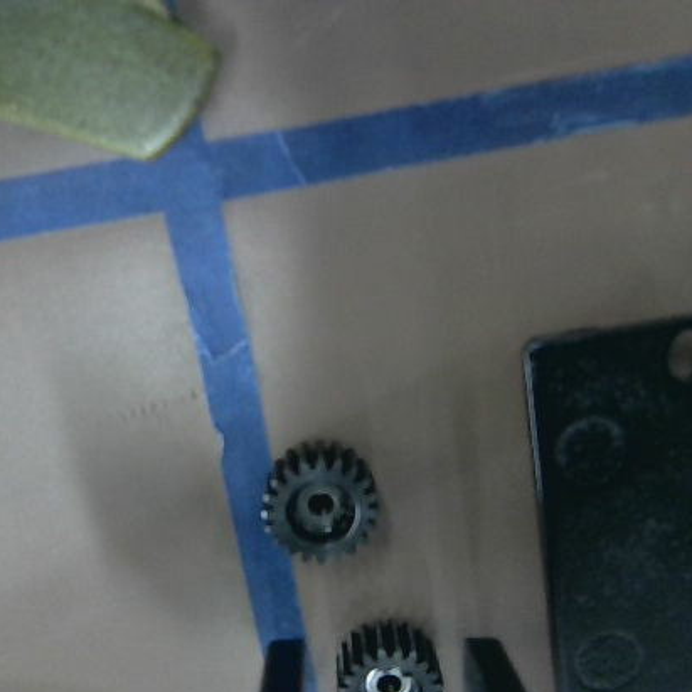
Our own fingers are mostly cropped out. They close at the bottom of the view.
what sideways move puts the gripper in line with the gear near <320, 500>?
Compared with the fingertips, the gear near <320, 500> sits off to the side by 1.3 centimeters left.
